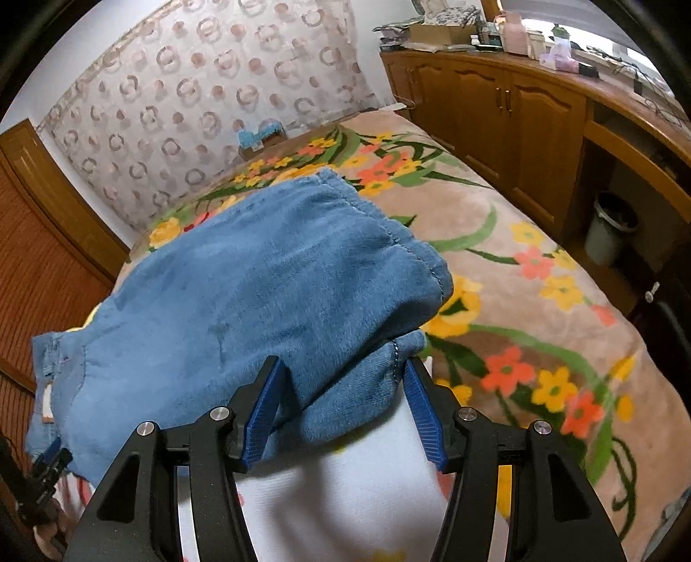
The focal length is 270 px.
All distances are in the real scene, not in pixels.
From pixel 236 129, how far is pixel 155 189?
761mm

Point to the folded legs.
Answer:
(259, 294)

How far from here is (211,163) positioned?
5.321 ft

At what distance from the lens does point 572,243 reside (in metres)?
0.88

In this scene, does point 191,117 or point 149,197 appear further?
point 149,197

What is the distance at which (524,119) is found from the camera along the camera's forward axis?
695 mm

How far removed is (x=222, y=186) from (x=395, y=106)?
1304mm

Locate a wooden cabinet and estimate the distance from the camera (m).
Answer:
(497,100), 0.761 m

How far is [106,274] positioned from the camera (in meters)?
1.00

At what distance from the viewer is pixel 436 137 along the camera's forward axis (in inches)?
54.82

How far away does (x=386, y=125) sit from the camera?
1.02 m

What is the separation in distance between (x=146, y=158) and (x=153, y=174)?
0.14 metres

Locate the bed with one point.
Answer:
(540, 303)

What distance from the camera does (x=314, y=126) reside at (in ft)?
5.34

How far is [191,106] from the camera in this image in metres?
1.26

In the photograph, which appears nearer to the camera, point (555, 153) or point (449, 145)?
point (555, 153)

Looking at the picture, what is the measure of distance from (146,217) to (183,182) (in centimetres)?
45.8

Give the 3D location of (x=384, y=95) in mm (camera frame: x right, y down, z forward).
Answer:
(304, -1478, 1540)

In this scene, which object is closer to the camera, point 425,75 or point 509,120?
point 509,120

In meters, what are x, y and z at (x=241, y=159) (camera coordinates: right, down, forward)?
(-0.717, -1.019, 1.677)
